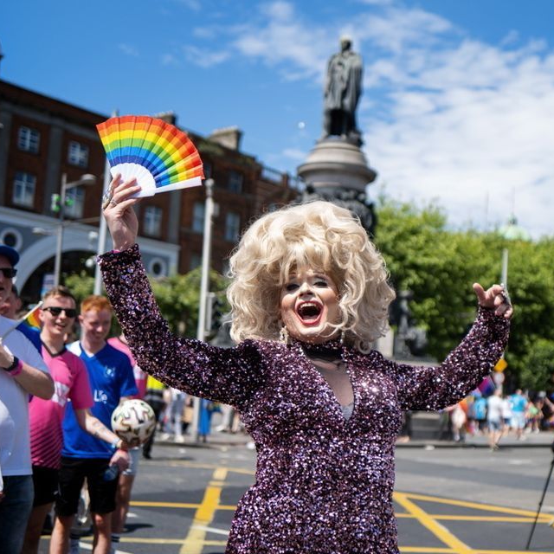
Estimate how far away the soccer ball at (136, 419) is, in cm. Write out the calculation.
Endpoints: (134, 398), (134, 446)
Real span ≈ 29.6 cm
Span in pixels = 446 − 398 = 48 px
Focal length ≈ 880 px
Distance = focal length × real span ÷ span in pixels = 880 × 29.6 ÷ 48 = 542.7 cm
